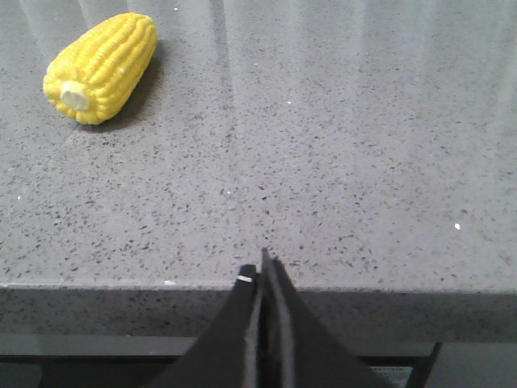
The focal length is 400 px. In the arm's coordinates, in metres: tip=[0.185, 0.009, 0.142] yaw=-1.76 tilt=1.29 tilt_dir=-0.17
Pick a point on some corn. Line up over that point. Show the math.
Corn: pixel (92, 77)
Where the gripper would land: (275, 362)
Gap right in the image ≈ -0.105 m
Gap up in the image ≈ 0.166 m
Image right, in the arm's axes = (cos(yaw), sin(yaw)) = (cos(-1.76), sin(-1.76)) = (-0.188, -0.982)
Image up, in the arm's axes = (-sin(yaw), cos(yaw)) = (0.982, -0.188)
Move = gap right × image right + gap up × image up = -0.105 × (-0.188, -0.982) + 0.166 × (0.982, -0.188) = (0.183, 0.072) m
Target = tip + move = (0.185, 0.009) + (0.183, 0.072) = (0.368, 0.081) m
Distance to move = √(0.183² + 0.072²) = 0.197 m
Lined up to begin with (within 0.02 m)? 0.197 ≥ 0.02, so no
